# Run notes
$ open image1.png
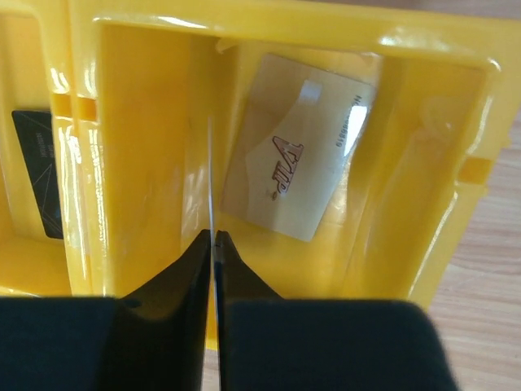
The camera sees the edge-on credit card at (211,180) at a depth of 190 mm.
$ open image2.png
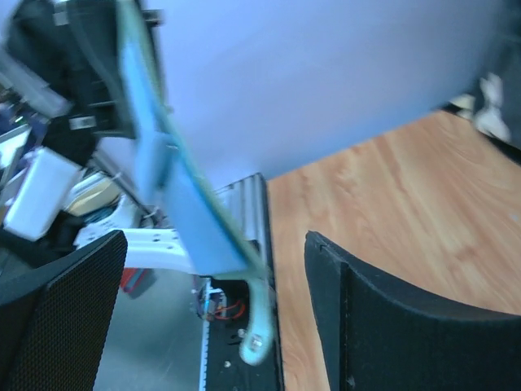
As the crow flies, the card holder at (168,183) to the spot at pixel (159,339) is 529 mm.
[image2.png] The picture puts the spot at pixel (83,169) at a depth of 401 mm.
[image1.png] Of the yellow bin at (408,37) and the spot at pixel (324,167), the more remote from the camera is the spot at pixel (324,167).
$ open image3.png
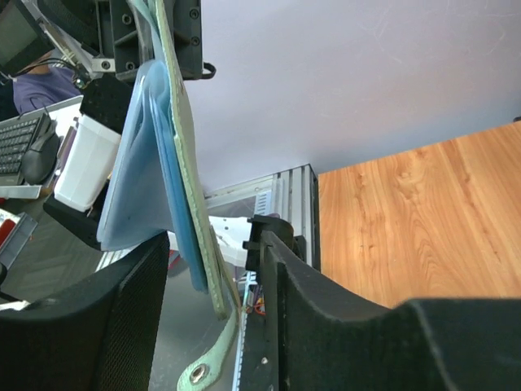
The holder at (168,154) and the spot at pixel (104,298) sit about 53 mm from each other.
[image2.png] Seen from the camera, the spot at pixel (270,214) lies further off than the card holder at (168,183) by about 532 mm.
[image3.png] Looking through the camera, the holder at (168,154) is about 112 mm away.
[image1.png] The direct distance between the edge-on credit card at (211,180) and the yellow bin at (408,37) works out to 124 mm.
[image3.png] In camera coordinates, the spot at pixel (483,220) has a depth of 557 mm.
